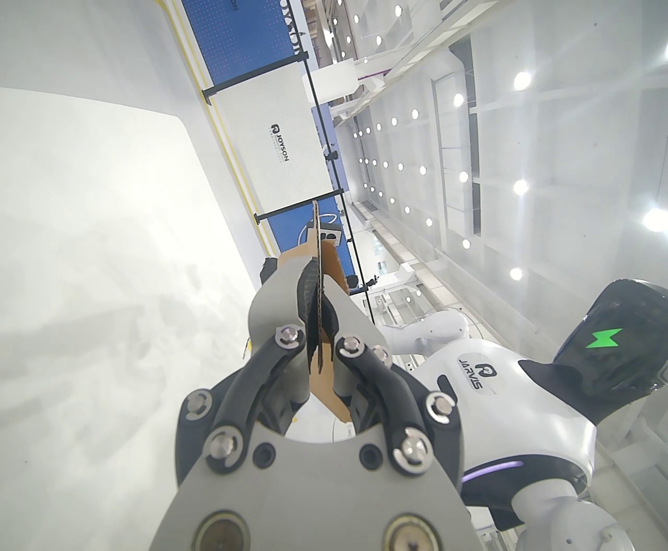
### Estimate the distance that separates the spot at <381, 64> and the spot at <507, 477>. Use feet. Leave out the unit.
21.5

### depth of the spot at <507, 477>
Use feet. Leave out the unit.
1.2

### Ranking the spot at <550, 346> and the spot at <160, 354> by distance from the camera, which comes out farther?
spot at <550, 346>

### If I drew a straight line from the spot at <160, 354> to the spot at <550, 346>, how long would it be, in feet? Leave out the unit.
18.3

### From the camera's point of view, is the spot at <381, 64> or the spot at <510, 28> farther away?
spot at <381, 64>

